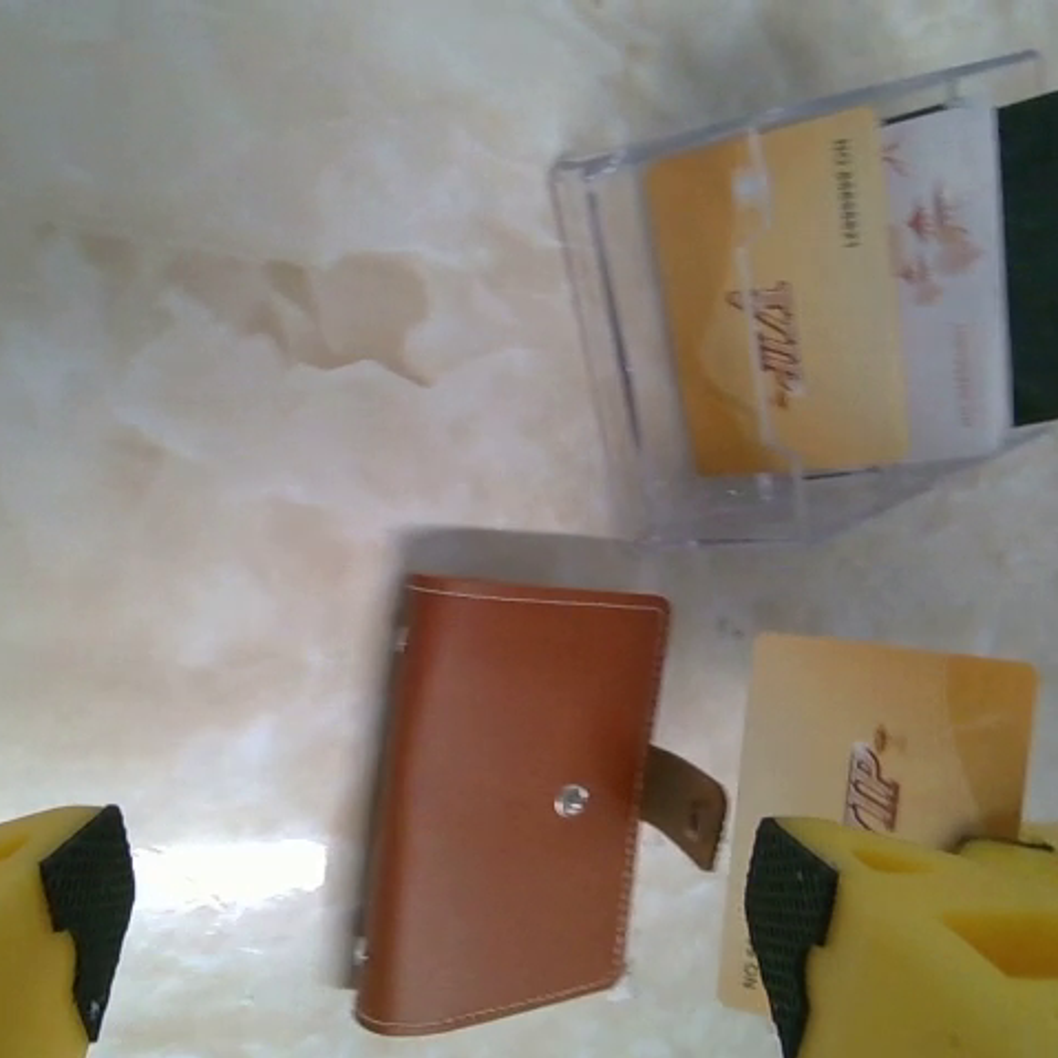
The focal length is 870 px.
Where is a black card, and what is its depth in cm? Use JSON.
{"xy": [1050, 255], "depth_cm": 22.7}
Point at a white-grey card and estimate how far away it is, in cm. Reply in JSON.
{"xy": [953, 266], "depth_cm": 21.2}
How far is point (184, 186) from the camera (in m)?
0.166
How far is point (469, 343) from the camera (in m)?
0.208
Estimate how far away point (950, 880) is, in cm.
7.3
